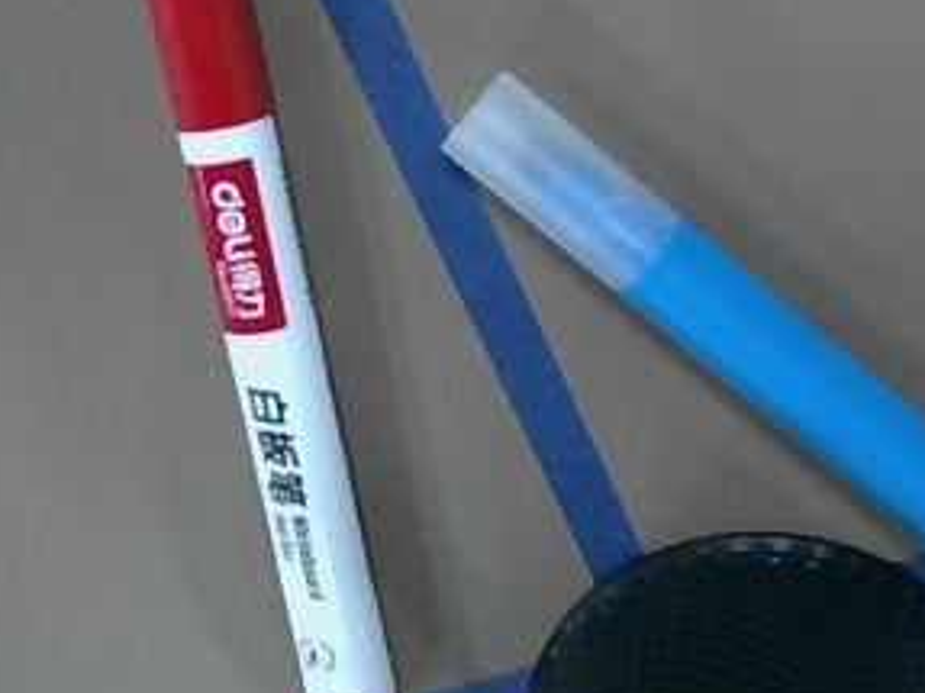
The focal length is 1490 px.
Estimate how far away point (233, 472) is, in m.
0.26
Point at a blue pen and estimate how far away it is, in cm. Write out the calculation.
Pixel: (514, 140)
Edges: (771, 416), (830, 343)
Size in the image = √((830 − 771)² + (416 − 343)²) = 94 px
Physical size ≈ 1.4 cm
Depth = focal length × physical size / size in the image = 1490 × 1.4 / 94 = 22.2 cm
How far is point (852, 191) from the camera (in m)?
0.23
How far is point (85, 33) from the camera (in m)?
0.24
